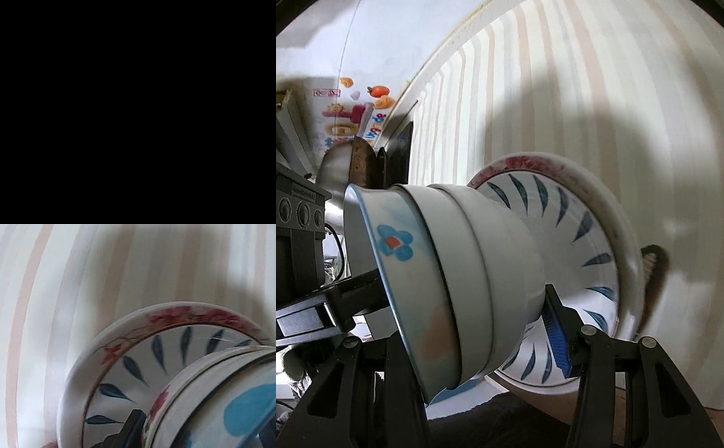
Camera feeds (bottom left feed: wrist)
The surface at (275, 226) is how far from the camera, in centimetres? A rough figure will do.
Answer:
24 centimetres
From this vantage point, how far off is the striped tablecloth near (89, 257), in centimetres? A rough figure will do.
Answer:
21 centimetres
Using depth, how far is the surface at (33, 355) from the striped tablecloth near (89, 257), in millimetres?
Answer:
101 millimetres
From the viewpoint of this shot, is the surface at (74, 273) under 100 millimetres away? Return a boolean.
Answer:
false
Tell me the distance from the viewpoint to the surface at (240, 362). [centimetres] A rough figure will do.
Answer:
8 centimetres
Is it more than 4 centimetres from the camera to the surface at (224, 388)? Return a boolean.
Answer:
true
